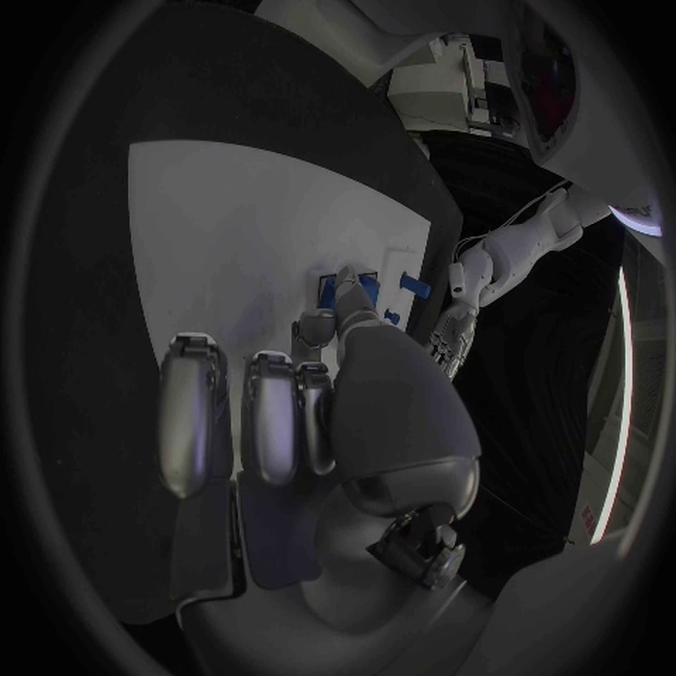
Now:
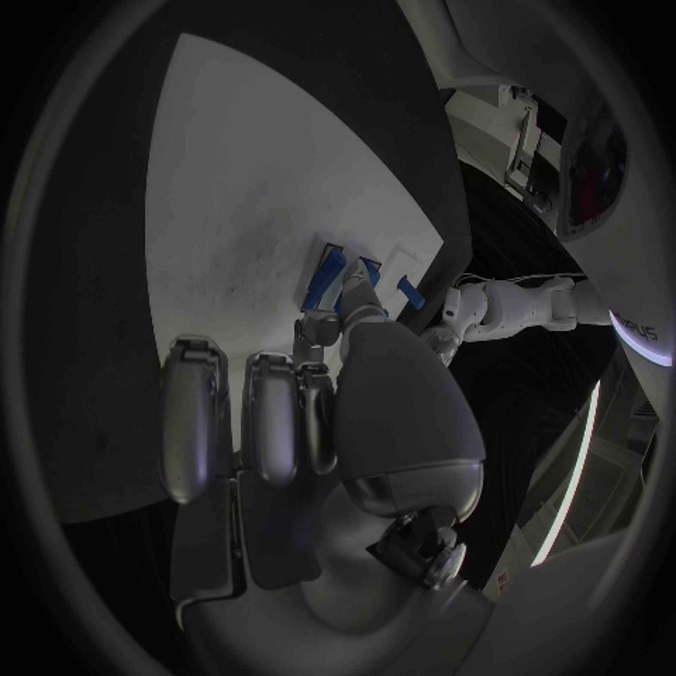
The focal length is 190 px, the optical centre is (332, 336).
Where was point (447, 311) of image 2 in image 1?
[454, 289]
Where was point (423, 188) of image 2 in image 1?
[392, 184]
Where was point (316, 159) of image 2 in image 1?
[280, 220]
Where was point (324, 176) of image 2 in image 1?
[294, 230]
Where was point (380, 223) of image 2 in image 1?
[363, 241]
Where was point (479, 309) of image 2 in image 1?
[485, 269]
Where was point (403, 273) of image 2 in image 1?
[401, 271]
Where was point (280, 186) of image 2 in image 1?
[257, 262]
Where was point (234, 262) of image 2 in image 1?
[238, 347]
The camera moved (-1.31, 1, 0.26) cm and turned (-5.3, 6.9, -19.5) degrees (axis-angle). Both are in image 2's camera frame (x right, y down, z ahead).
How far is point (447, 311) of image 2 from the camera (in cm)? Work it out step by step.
Match in image 1: (454, 289)
Lens distortion: too large to triangulate
Depth ~ 39.8 cm
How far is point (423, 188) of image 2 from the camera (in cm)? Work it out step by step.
Match in image 1: (392, 184)
Lens distortion: too large to triangulate
Depth ~ 19.4 cm
